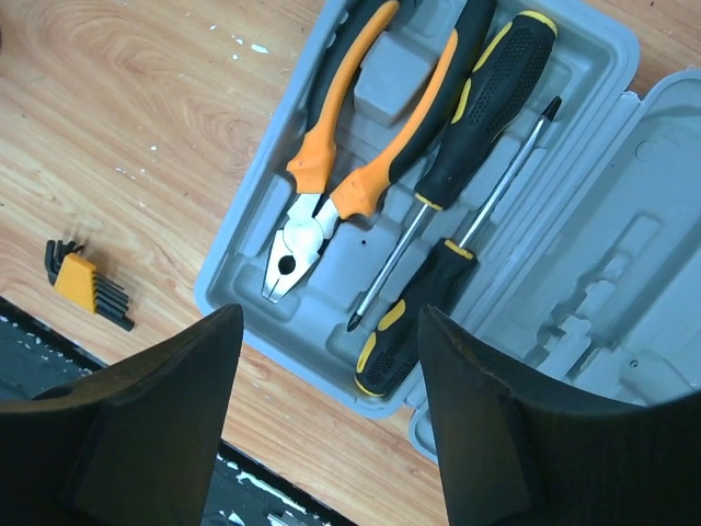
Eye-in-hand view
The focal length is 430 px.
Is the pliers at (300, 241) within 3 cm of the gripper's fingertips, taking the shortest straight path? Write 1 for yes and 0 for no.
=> 0
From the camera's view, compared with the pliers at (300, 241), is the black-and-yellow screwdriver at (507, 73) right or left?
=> Right.
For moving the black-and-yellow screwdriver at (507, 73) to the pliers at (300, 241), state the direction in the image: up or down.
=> Down.
